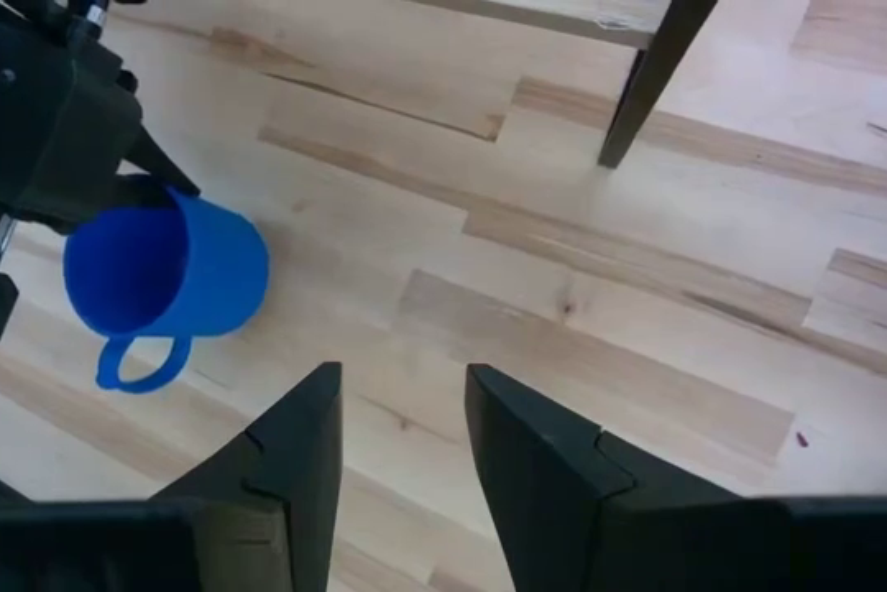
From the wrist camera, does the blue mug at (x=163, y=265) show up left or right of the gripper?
left
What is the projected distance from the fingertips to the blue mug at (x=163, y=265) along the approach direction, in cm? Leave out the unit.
23.2
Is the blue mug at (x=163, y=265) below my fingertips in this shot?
no
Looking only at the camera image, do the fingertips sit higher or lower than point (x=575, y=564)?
higher
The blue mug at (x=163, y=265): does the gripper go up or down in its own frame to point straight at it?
down
